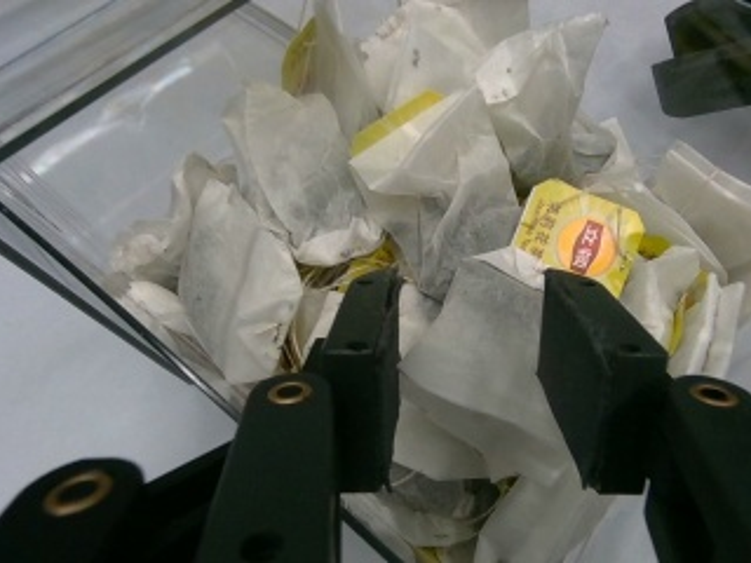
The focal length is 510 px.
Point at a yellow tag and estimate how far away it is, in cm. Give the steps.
Pixel: (578, 231)
Opposite edges: (525, 212), (629, 255)
Span in pixels = √((629 − 525)² + (255 − 212)²) = 113 px
Real span ≈ 3.0 cm
Distance = focal length × real span / span in pixels = 510 × 3.0 / 113 = 13.5 cm
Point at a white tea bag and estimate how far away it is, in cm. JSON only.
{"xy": [299, 191], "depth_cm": 13.9}
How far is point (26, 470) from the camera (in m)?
0.170
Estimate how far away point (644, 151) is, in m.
0.231
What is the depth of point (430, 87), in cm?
14.3
